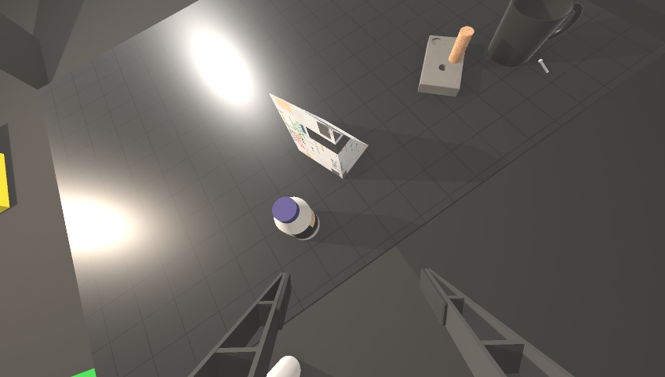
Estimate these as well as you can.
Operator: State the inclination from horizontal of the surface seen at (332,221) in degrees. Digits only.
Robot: 0
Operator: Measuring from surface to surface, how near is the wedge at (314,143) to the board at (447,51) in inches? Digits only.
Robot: 5.5
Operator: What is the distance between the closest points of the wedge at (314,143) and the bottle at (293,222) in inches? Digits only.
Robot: 2.9
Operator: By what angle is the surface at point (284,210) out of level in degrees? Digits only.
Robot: 0
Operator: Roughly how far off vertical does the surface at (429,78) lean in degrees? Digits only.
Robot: 90
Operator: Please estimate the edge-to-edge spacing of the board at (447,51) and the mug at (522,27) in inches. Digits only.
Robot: 1.7
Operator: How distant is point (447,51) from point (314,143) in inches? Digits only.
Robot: 12.3
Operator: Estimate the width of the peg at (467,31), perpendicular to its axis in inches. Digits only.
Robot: 0.8
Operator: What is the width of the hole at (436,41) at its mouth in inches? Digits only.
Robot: 0.7
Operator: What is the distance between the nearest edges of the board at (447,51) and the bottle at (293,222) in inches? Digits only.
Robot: 11.4
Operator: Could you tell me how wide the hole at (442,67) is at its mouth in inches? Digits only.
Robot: 0.6
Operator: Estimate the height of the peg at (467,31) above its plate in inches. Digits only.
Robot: 2.1
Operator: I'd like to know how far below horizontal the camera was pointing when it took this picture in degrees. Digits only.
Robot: 70
